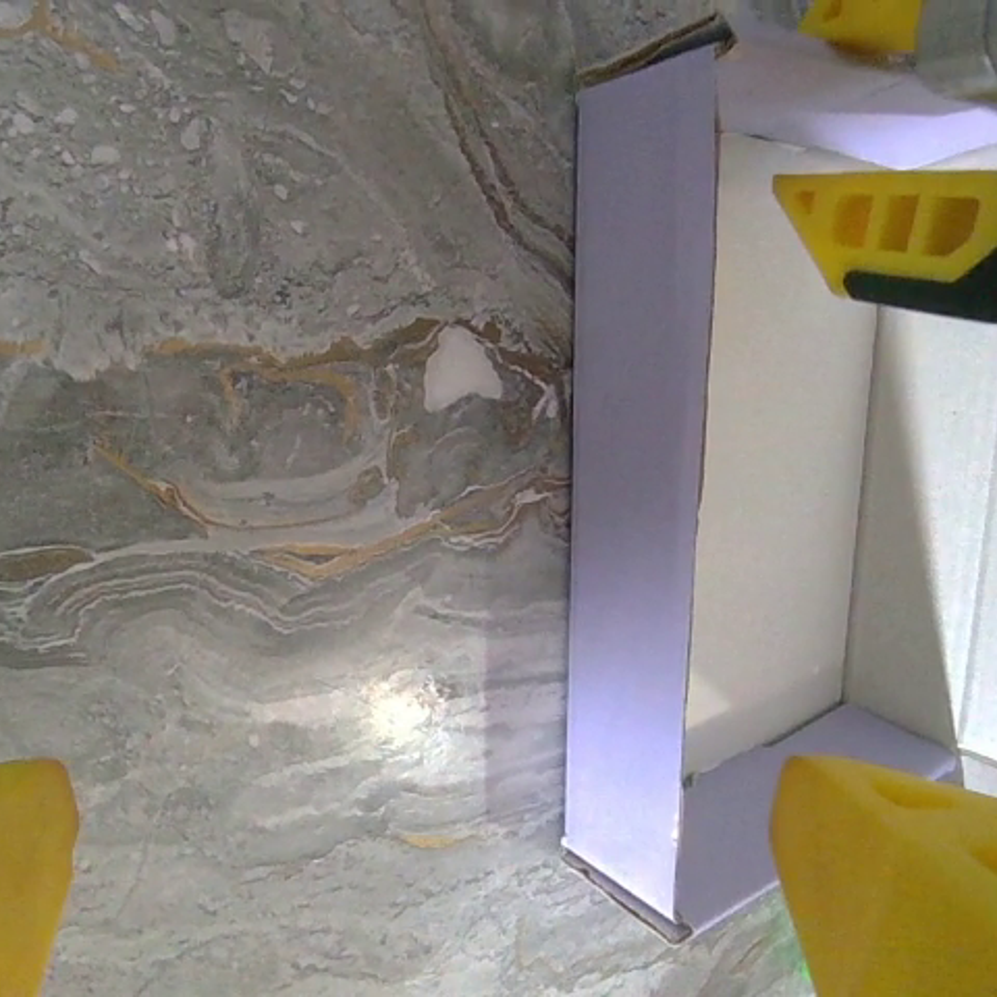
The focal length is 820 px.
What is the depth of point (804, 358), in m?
0.253
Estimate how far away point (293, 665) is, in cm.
16.9
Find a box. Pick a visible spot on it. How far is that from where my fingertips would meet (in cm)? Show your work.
Where the fingertips would meet: pixel (420, 806), depth ≈ 9.3 cm
Box: pixel (678, 337), depth ≈ 17.0 cm
Forward = object depth - fingertip depth = 17.0 - 9.3 = 7.7 cm
Right of the fingertips ≈ 5.5 cm
Down from the fingertips ≈ -6.9 cm
Distance = sqrt(forward^2 + right^2 + down^2) = sqrt(7.7^2 + 5.5^2 + (-6.9)^2) = 11.7 cm
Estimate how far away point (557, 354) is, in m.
0.196
